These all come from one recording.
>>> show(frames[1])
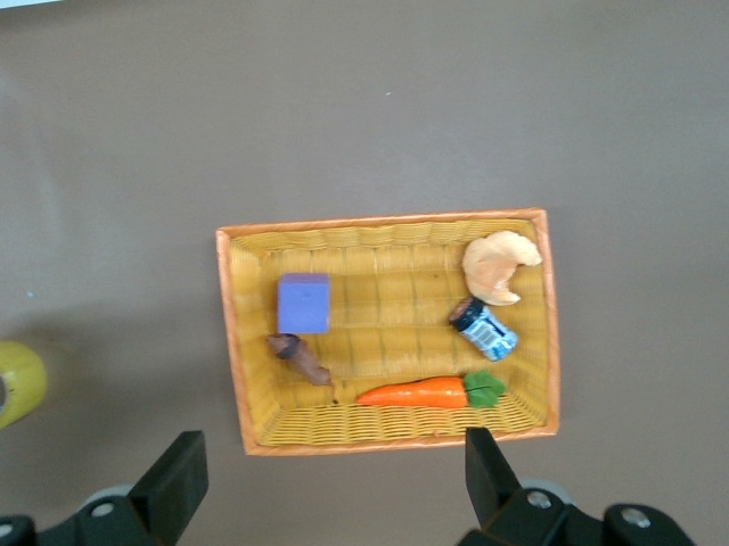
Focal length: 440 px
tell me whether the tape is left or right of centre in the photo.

Left

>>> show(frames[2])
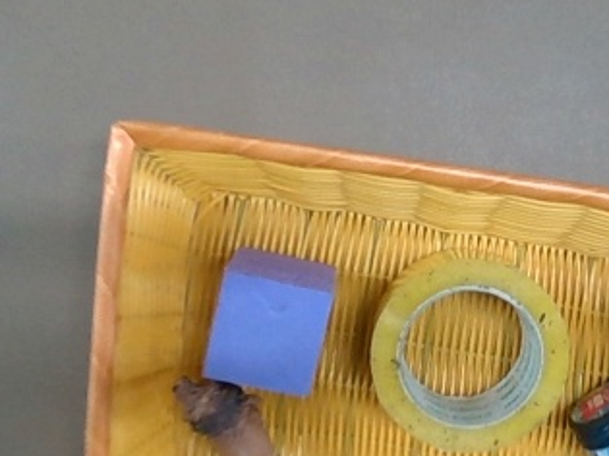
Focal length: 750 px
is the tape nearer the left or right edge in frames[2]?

Right

